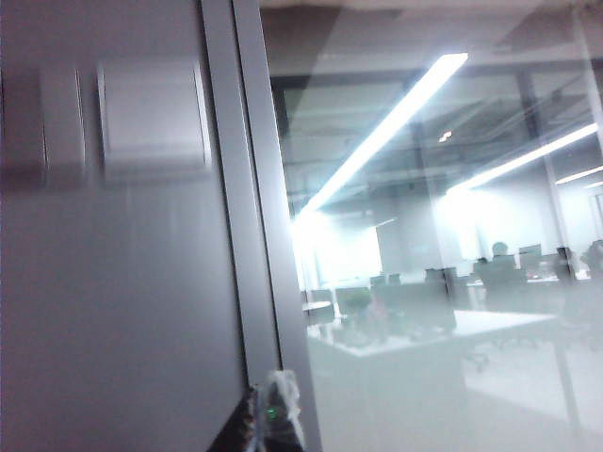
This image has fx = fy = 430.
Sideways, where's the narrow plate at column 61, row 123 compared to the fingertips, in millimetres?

193 to the left

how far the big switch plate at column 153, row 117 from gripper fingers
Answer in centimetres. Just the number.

32.5

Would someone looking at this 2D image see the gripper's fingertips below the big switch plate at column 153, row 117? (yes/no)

Yes.

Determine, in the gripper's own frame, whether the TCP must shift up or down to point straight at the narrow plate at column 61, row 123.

down

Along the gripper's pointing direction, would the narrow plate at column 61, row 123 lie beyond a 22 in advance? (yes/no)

No.

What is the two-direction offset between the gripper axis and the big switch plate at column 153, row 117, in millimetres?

129 to the left and 32 down

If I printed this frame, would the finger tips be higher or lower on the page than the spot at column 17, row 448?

Higher.

